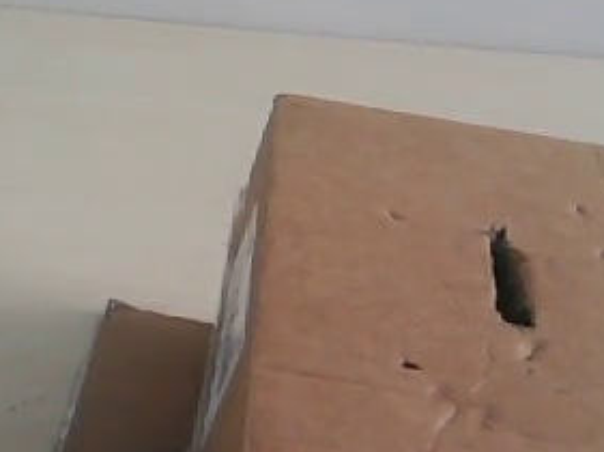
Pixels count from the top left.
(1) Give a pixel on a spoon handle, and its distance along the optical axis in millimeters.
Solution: This photo doesn't show any spoon handle.
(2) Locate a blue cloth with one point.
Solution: I don't see any blue cloth in this image.
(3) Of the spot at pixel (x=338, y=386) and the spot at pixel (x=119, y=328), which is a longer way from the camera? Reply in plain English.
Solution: Between the spot at pixel (x=338, y=386) and the spot at pixel (x=119, y=328), the greater distance from the camera belongs to the spot at pixel (x=119, y=328).
